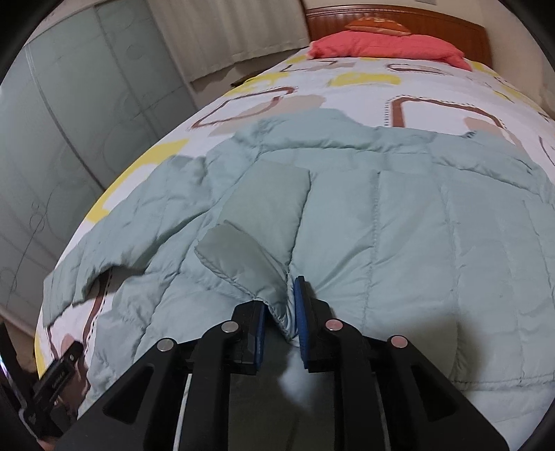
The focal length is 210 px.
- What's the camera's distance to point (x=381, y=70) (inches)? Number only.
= 18.4
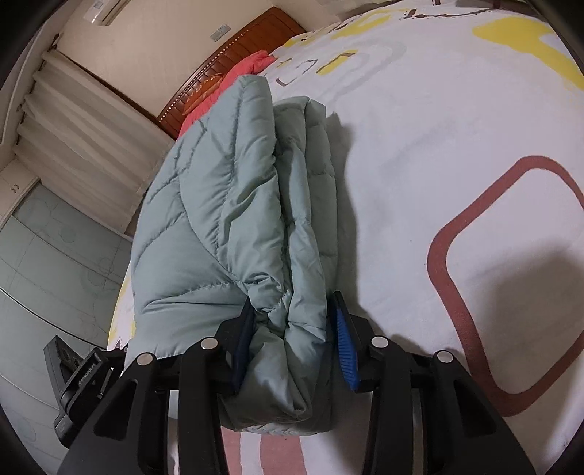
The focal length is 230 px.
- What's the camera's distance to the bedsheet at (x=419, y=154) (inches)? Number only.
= 4.5
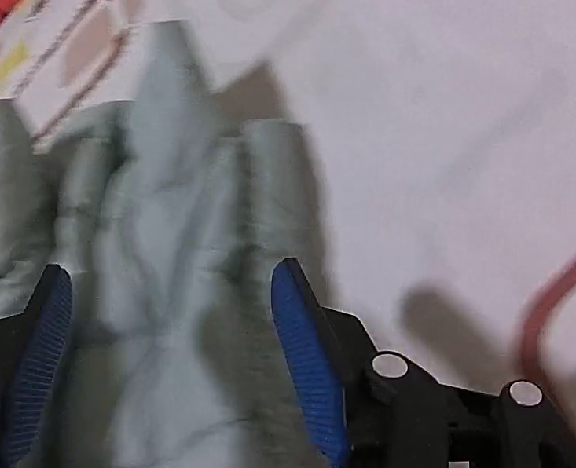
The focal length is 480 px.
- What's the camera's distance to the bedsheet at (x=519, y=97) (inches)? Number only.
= 6.6
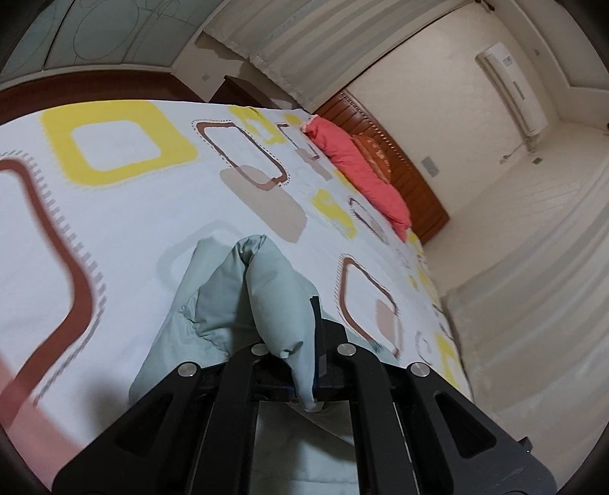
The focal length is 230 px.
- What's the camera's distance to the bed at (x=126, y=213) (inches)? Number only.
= 8.1
